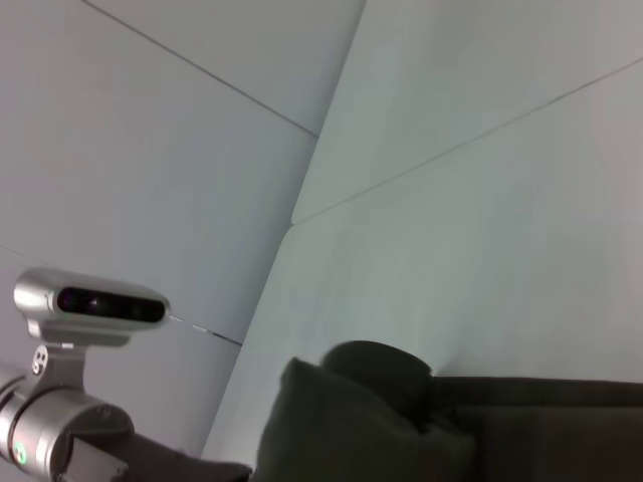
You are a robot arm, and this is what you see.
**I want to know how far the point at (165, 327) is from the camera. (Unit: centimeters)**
97.5cm or so.

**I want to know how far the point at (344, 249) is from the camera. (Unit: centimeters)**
76.9cm or so.

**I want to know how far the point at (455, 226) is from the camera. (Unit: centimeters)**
56.1cm or so.

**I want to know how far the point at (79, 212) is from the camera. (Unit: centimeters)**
93.2cm or so.

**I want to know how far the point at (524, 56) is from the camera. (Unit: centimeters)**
58.8cm or so.

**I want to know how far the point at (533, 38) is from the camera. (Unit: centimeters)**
58.7cm or so.

